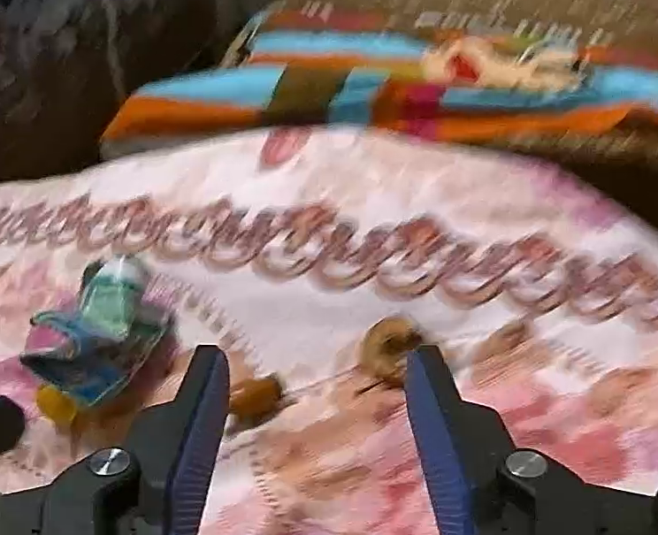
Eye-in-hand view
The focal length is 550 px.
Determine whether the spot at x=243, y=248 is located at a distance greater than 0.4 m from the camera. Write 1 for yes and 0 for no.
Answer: 0
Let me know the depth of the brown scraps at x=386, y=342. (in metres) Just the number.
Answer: 0.190
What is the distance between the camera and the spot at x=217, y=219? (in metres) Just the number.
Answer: 0.241
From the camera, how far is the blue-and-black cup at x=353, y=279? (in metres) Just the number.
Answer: Not in this picture.
